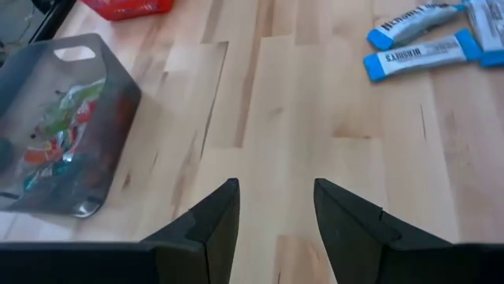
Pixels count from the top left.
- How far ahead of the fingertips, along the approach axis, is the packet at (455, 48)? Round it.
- 16 centimeters
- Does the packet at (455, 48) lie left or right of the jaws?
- right
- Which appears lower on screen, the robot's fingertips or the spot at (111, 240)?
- the spot at (111, 240)
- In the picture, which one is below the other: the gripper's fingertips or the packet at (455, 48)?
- the gripper's fingertips
